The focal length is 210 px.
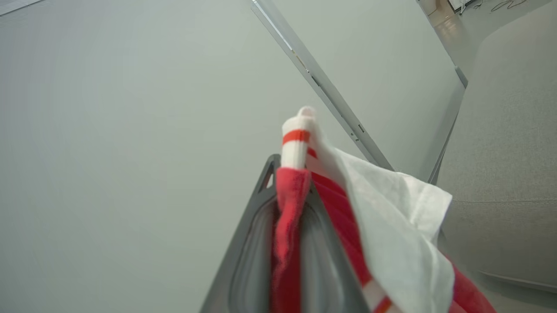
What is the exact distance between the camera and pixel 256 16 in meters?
0.621

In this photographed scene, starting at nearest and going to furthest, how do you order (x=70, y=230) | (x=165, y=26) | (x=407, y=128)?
1. (x=70, y=230)
2. (x=165, y=26)
3. (x=407, y=128)

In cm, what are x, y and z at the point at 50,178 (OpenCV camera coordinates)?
(-40.2, 5.2, 34.9)

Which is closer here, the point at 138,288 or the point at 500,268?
the point at 138,288

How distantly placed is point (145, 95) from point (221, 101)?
163 mm

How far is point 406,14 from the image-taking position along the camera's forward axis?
981mm

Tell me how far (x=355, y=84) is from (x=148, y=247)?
769mm

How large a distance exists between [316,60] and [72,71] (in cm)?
62.5

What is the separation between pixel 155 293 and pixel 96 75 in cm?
44.9

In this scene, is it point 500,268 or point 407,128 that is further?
point 407,128

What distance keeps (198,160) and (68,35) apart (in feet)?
1.164

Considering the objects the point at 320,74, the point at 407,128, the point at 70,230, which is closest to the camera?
the point at 70,230

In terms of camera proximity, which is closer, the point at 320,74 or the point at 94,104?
the point at 94,104

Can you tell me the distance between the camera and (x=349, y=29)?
31.14 inches

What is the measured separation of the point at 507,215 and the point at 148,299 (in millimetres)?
714

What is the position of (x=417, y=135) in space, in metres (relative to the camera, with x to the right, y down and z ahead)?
(0.581, -0.059, 0.874)

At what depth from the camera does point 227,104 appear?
1.744 ft

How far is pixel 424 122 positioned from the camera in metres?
0.909

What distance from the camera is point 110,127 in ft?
1.328

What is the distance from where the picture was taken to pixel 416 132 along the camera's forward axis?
874mm

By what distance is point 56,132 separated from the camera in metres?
0.362

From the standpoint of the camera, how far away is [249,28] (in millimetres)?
603

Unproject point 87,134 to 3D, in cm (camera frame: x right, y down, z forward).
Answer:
(-36.2, -2.8, 38.5)
